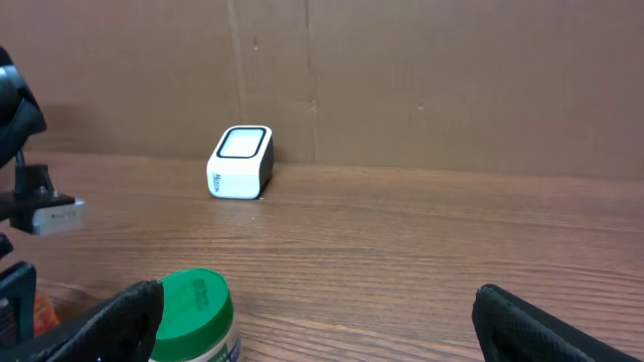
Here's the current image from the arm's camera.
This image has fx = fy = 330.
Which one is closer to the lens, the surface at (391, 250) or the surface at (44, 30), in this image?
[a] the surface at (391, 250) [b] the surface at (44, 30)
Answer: a
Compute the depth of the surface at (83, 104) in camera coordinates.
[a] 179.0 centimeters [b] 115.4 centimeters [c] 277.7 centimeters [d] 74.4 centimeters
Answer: d
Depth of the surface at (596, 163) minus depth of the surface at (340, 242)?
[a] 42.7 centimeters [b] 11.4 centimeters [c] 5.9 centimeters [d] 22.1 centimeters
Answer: b
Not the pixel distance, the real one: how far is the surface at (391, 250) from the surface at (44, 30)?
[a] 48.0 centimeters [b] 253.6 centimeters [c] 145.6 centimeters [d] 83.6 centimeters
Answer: d
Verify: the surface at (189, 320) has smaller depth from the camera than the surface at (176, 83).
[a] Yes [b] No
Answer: a
